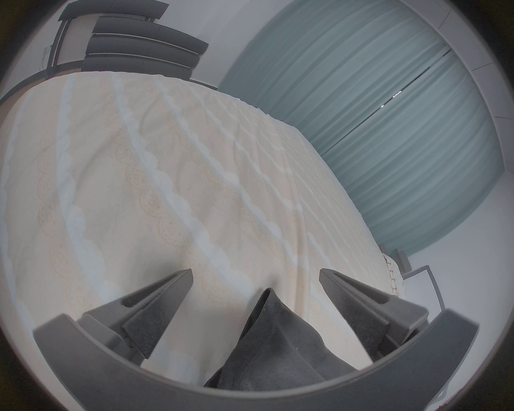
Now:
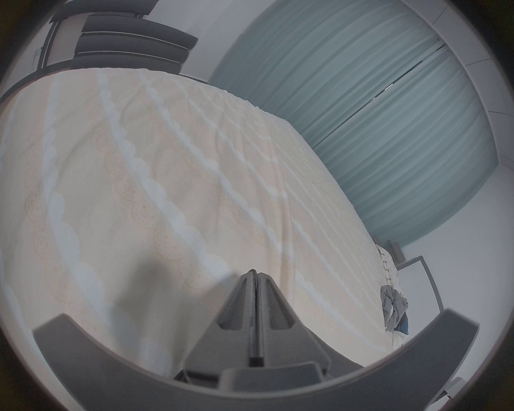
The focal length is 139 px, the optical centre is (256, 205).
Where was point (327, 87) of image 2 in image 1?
[335, 95]
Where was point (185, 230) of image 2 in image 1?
[211, 246]
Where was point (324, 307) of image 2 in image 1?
[334, 317]
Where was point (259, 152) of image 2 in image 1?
[273, 163]
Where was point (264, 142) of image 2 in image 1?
[277, 152]
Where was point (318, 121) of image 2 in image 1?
[327, 128]
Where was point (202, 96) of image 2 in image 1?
[217, 105]
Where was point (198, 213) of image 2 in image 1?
[222, 229]
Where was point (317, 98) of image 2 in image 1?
[326, 105]
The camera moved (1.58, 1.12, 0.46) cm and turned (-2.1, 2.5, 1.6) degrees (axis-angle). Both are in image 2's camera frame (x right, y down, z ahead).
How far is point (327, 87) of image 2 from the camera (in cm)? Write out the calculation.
Same point in image 1: (335, 95)
Lens distortion: too large to triangulate
Depth ~ 101.8 cm
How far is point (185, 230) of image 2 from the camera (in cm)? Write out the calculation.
Same point in image 1: (211, 246)
Lens distortion: too large to triangulate
Depth ~ 10.3 cm
